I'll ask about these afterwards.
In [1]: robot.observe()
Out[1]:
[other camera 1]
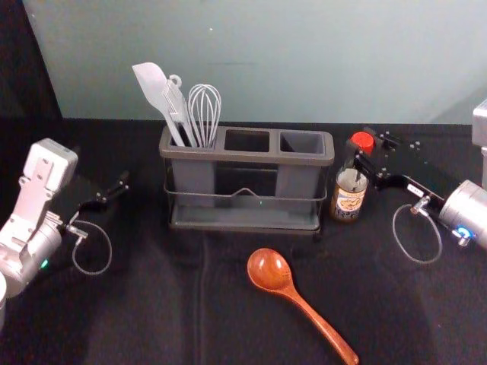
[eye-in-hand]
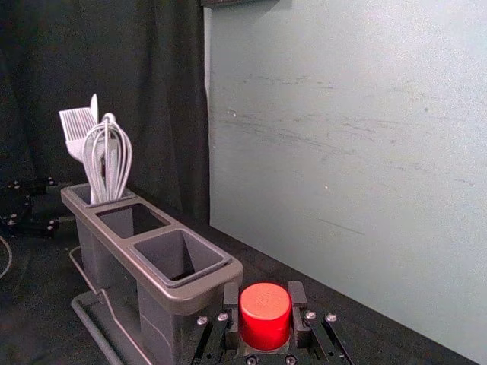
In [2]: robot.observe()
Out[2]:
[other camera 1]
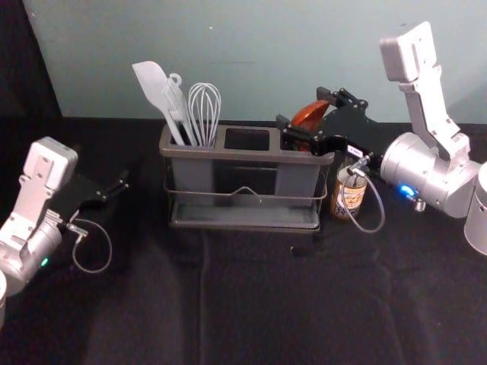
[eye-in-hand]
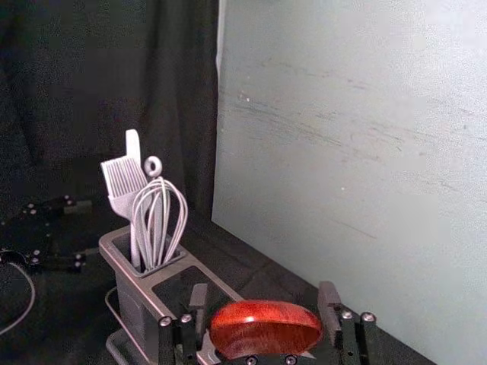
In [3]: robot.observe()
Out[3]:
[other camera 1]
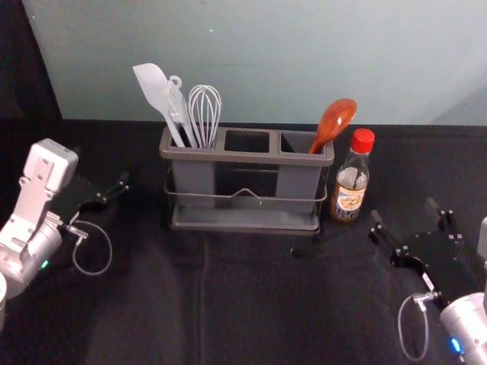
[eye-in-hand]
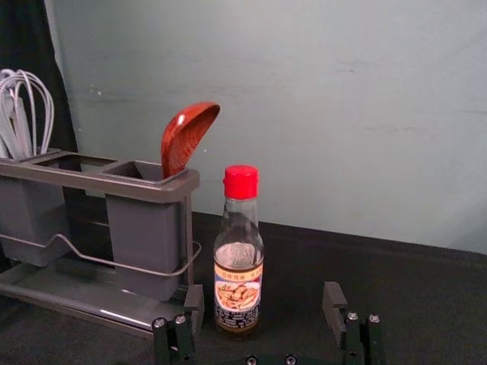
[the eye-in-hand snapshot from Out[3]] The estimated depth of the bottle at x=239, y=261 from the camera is 256mm.
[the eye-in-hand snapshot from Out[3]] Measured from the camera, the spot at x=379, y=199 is 777mm away.
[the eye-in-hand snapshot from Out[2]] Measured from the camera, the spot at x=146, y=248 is 275mm away.
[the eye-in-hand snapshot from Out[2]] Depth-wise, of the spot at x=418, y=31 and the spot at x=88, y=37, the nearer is the spot at x=418, y=31.
